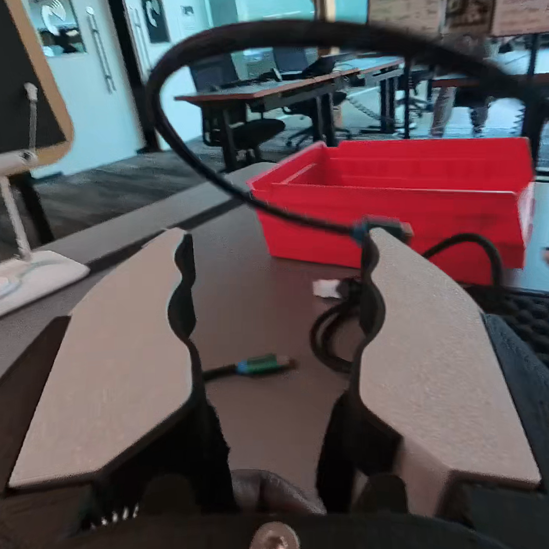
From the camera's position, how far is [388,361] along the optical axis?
0.261 feet

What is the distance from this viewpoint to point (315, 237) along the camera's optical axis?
18.81 inches

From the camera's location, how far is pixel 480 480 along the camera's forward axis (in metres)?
0.06

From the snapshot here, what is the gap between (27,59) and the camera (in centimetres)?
50.6

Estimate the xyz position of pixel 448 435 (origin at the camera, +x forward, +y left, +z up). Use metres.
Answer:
(0.067, -0.028, -0.025)

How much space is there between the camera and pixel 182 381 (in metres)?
0.08

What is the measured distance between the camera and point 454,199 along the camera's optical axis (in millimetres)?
373

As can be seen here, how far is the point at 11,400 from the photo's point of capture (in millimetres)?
74

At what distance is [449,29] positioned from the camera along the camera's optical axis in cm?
134.7

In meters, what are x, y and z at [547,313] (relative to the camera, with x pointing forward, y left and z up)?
(0.336, -0.223, -0.031)

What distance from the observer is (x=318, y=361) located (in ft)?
1.15
